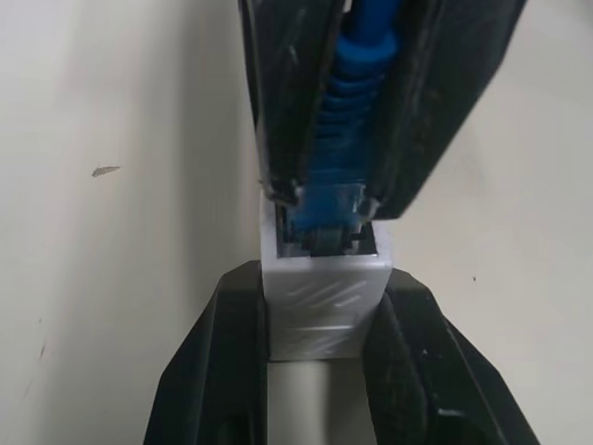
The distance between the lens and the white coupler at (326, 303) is 7.6 centimetres.
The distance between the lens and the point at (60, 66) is 13.1 centimetres.
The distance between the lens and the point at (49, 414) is 8.5 centimetres.
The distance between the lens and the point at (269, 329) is 8.1 centimetres.
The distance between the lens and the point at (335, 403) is 8.9 centimetres.
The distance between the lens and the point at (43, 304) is 9.5 centimetres.
